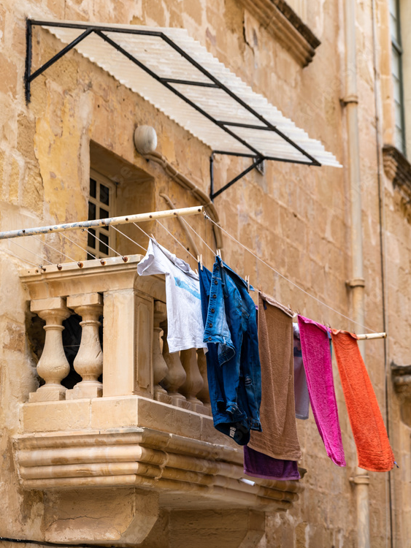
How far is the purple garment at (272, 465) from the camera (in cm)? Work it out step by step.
Opposite edges: (243, 459), (300, 477)
Real size ≈ 41.1 cm
Apparent size = √((300 - 243)² + (477 - 459)²) = 60 px
Focal length ≈ 1010 px
Distance from the camera = focal length × real size / apparent size = 1010 × 41.1 / 60 = 691.9 cm
